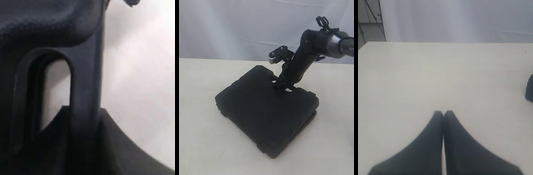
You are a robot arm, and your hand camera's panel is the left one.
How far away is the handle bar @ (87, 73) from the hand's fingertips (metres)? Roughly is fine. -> 0.04 m
